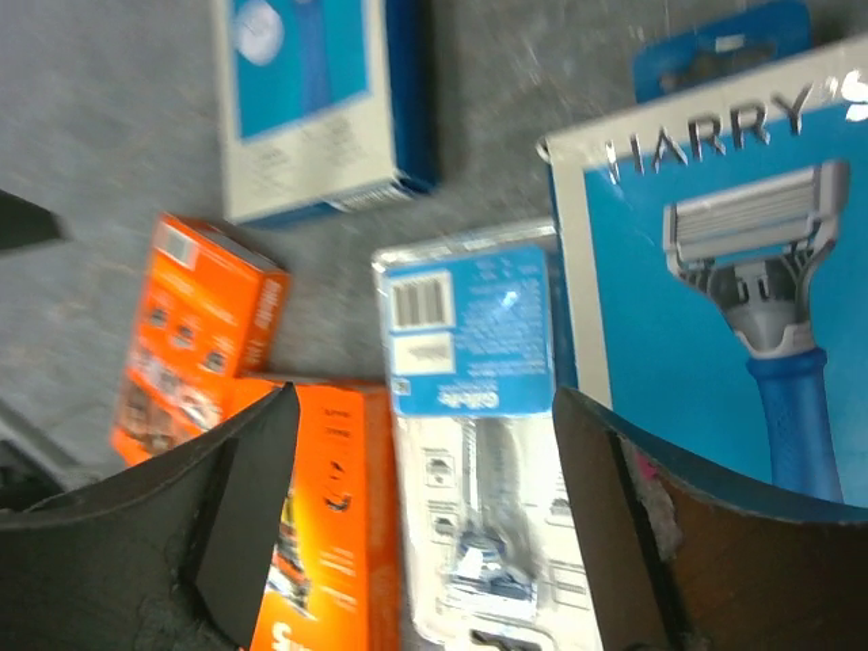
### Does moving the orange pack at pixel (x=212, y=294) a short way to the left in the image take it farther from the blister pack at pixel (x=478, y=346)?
yes

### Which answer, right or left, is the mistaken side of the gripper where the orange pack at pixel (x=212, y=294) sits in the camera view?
right

